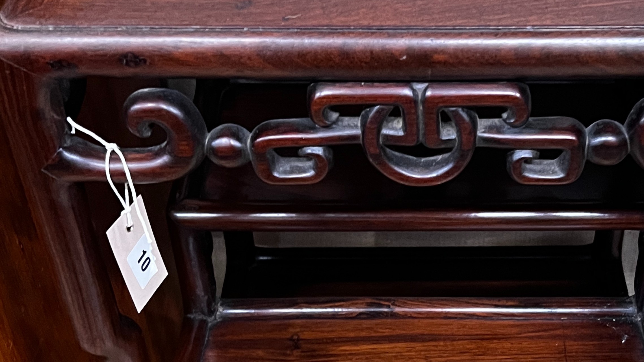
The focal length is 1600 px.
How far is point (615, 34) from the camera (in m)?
0.767
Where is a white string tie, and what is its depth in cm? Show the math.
Location: (127, 186)
Edge pixels: (69, 115), (153, 242)
Size in pixels = sqrt((153 - 69)^2 + (242 - 115)^2) = 152 px
True size: about 8.0 cm
Depth = focal length * true size / size in pixels = 1600 * 8.0 / 152 = 84.2 cm
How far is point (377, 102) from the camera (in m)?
0.780
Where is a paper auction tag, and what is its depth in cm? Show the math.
Location: (137, 253)
Edge pixels: (127, 196), (143, 306)
Size in pixels = sqrt((143 - 127)^2 + (306 - 196)^2) = 111 px
True size: about 6.0 cm
Depth = focal length * true size / size in pixels = 1600 * 6.0 / 111 = 86.5 cm
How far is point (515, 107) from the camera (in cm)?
77.9
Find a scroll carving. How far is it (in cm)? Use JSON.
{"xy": [427, 129], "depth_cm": 79.2}
